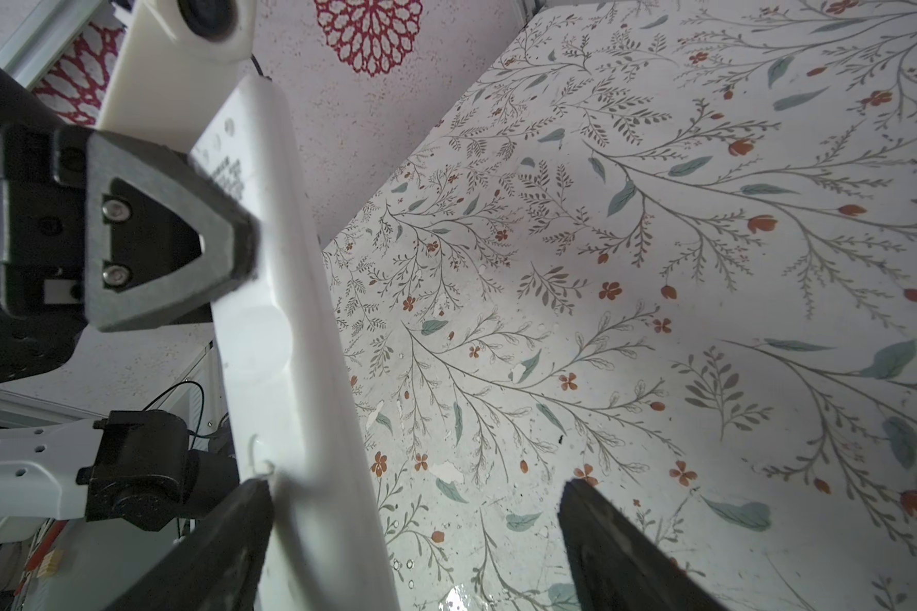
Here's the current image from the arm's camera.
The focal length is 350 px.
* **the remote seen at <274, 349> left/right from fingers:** Left 3.9 centimeters.
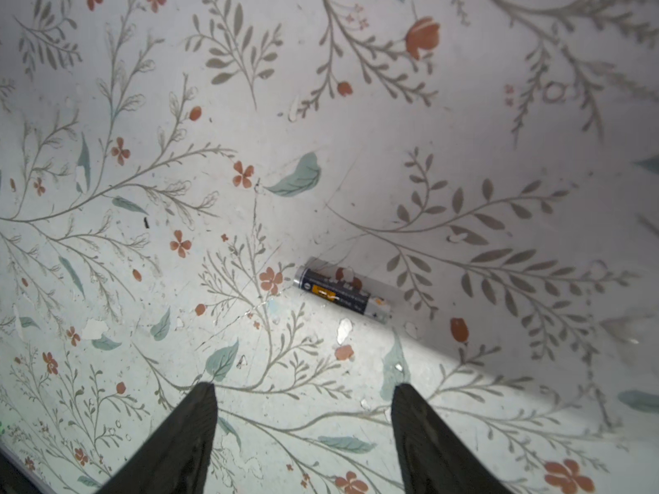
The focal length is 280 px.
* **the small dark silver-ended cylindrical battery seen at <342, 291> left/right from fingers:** Right 1.7 centimeters.
